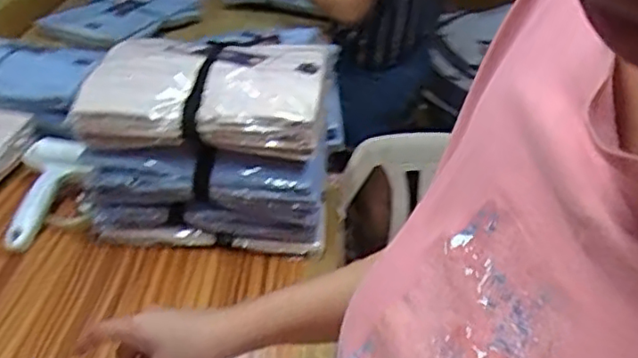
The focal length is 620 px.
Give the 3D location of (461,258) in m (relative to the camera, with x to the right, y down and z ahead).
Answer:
(0.057, 0.032, 0.252)

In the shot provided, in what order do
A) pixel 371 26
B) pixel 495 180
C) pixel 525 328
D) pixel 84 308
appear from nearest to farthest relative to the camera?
pixel 525 328, pixel 495 180, pixel 84 308, pixel 371 26

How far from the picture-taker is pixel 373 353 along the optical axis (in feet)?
0.92

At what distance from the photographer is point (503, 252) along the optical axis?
0.750 feet

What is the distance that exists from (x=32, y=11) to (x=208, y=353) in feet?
3.48

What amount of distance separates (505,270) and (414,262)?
0.07 metres

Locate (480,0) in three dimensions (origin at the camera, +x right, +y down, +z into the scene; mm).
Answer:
(538, -594, 2075)

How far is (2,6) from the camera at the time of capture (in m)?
1.18

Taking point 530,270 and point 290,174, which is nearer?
point 530,270

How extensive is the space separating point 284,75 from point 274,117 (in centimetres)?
8.0

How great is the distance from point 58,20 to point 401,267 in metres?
1.23

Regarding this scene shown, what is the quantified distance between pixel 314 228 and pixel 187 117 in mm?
192

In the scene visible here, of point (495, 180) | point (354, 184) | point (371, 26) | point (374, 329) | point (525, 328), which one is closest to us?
point (525, 328)

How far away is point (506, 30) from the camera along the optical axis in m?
0.30

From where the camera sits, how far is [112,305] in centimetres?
64.5

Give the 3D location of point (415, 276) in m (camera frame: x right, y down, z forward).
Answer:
(0.043, 0.044, 0.278)

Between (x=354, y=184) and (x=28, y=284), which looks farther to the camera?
(x=354, y=184)

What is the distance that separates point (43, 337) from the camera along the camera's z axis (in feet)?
1.99

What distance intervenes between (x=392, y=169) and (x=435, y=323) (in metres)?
0.97

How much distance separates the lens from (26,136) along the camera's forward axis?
831mm

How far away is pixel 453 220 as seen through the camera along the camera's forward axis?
271 millimetres

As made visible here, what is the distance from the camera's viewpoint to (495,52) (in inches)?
11.94

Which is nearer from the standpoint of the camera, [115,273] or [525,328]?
[525,328]
